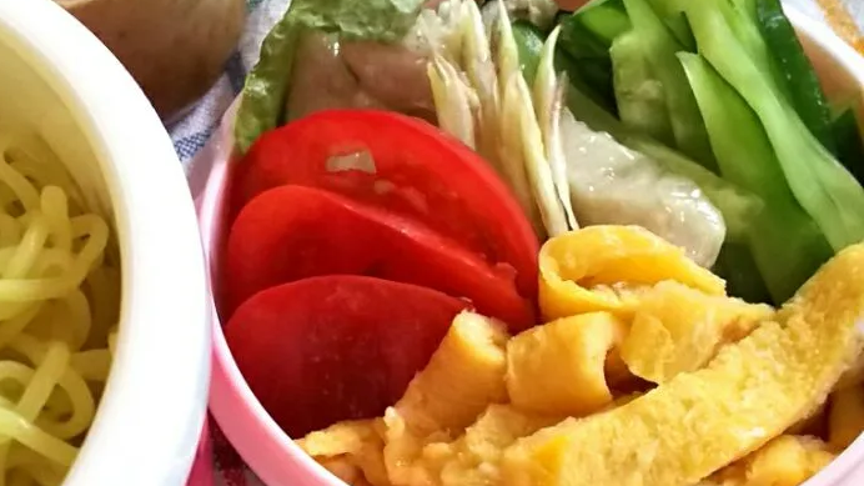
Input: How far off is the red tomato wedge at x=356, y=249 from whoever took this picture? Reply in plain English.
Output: Looks like 34.3cm.
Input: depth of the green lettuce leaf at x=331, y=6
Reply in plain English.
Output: Depth: 36.4cm.
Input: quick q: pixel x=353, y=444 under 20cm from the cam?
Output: no
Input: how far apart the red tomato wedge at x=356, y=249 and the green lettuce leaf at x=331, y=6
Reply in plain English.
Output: About 4.4cm apart.
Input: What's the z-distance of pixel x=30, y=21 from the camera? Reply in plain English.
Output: Estimated at 31.2cm.
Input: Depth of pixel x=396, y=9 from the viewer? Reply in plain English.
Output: Close to 36.1cm.
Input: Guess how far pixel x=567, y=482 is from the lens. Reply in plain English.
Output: Pixel x=567, y=482 sits about 31.0cm away.
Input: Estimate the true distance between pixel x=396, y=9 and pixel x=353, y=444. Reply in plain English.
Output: They're about 7.3cm apart.
